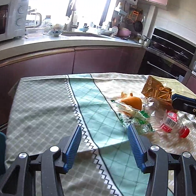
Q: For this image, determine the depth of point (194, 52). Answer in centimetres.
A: 139.8
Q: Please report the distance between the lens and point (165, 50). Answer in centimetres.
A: 152.9
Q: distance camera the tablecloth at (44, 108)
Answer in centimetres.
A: 23.4
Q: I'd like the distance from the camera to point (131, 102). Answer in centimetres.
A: 26.6
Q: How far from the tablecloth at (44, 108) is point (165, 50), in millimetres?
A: 1978
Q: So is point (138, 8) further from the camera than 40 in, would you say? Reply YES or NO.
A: YES.
